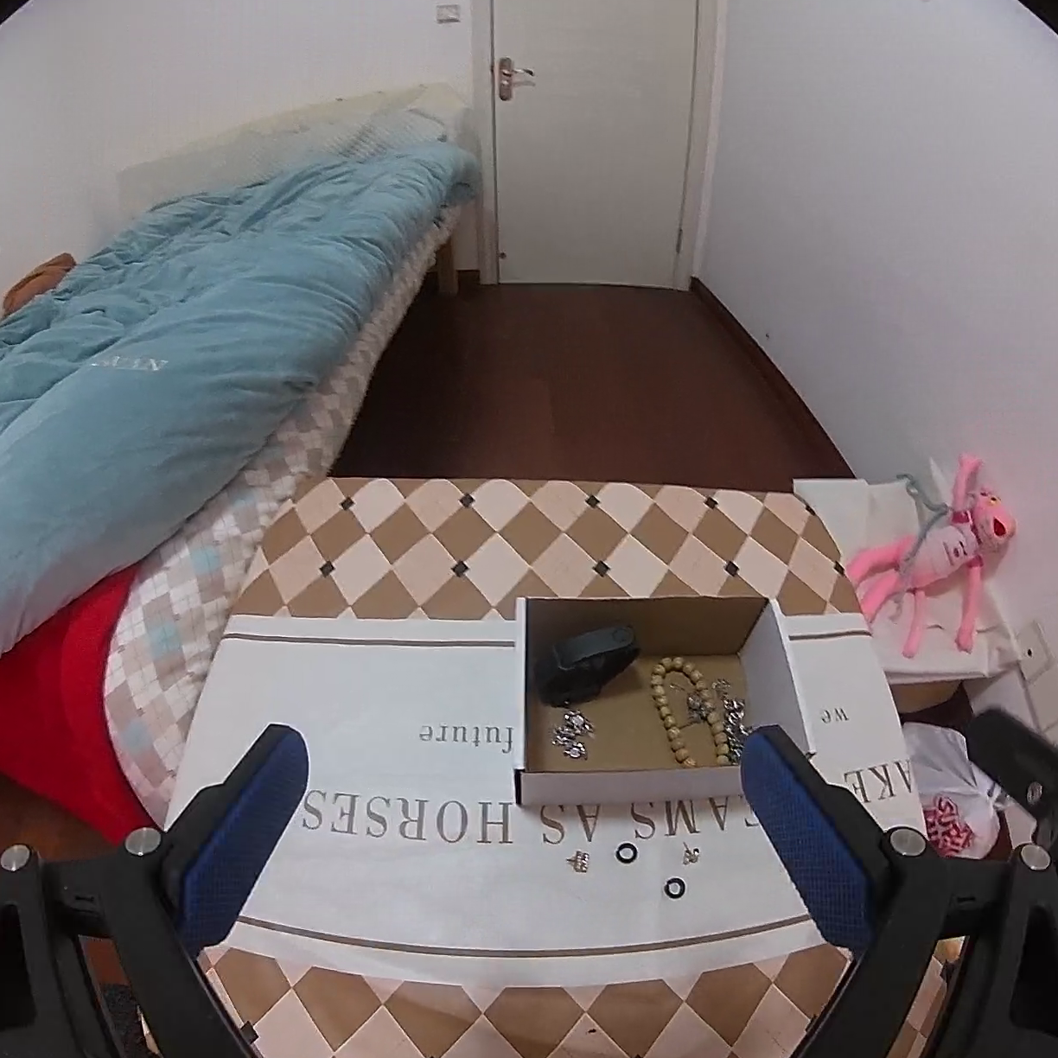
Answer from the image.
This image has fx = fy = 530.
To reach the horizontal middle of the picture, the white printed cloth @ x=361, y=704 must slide right.
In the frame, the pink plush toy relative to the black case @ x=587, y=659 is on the right.
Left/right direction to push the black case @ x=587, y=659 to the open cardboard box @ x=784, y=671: right.
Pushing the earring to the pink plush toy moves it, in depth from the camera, farther
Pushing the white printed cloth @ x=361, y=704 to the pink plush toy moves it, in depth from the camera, farther
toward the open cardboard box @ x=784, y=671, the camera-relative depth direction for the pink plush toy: closer
